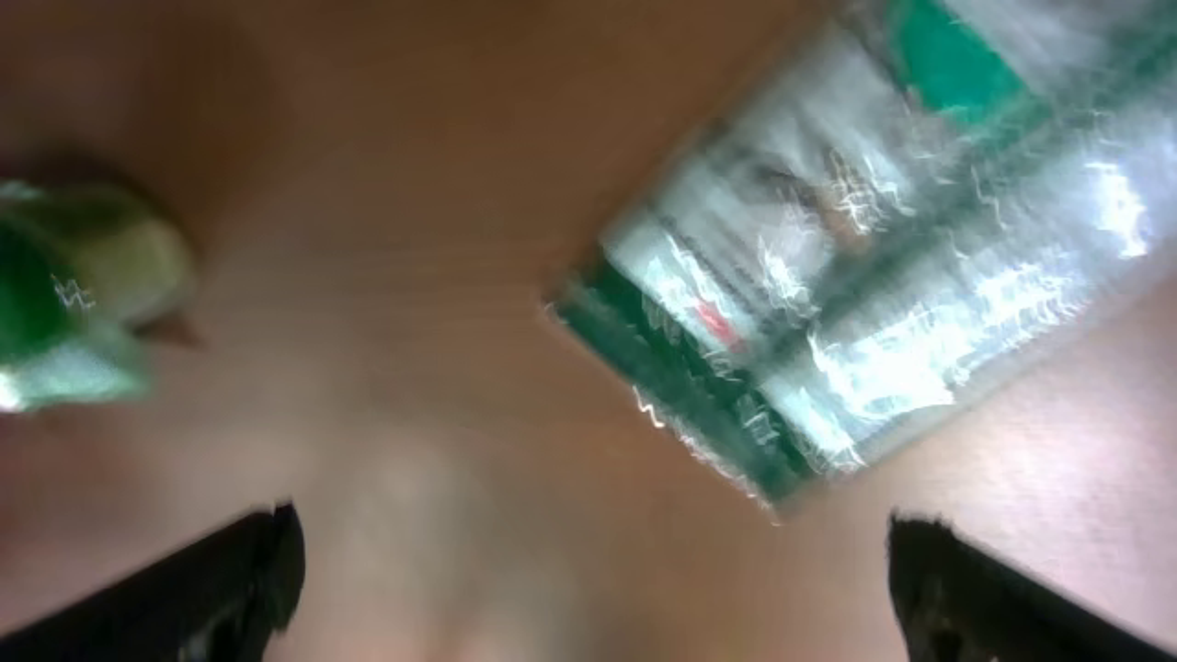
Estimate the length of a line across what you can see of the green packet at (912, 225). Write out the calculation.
Actual span ≈ 14.4 cm
Endpoints: (794, 63), (1017, 369)
Span in pixels = √((1017 − 794)² + (369 − 63)²) = 379 px
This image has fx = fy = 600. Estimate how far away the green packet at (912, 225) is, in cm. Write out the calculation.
Depth = focal length × actual span ÷ span in pixels = 600 × 14.4 ÷ 379 = 22.8 cm
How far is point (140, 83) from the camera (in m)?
0.28
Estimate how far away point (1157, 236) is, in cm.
19.6
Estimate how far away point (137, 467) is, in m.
0.40
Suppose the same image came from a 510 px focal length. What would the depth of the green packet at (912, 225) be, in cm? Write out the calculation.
Depth = focal length × actual span ÷ span in pixels = 510 × 14.4 ÷ 379 = 19.4 cm
